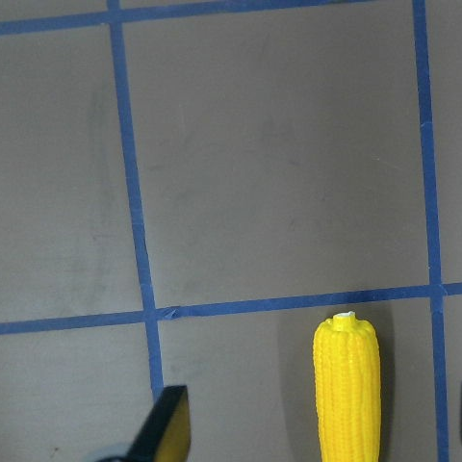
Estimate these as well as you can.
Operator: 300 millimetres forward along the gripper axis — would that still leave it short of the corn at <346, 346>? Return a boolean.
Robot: False
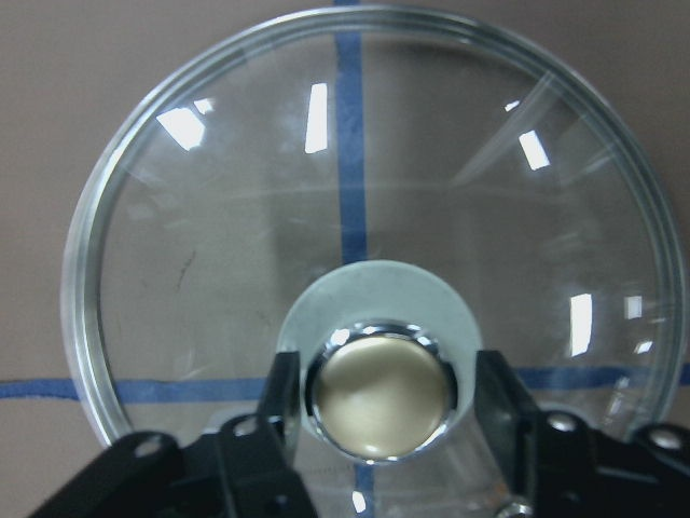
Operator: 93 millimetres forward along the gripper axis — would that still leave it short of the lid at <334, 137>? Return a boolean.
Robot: False
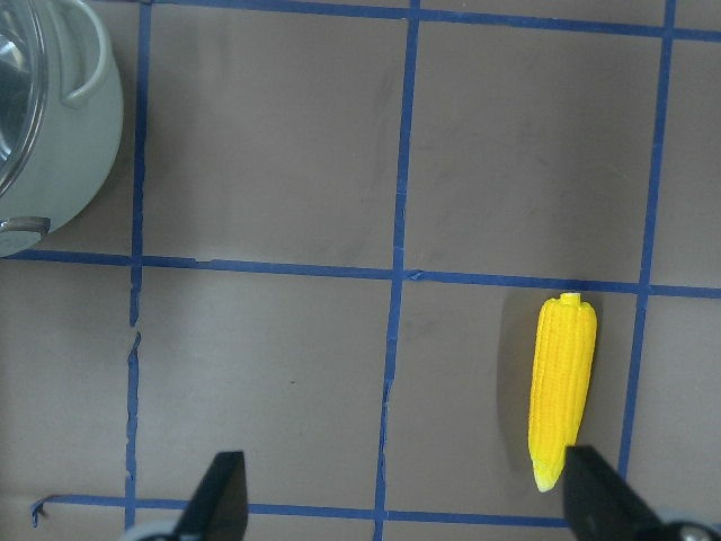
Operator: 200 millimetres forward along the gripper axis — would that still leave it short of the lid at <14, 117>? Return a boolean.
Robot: True
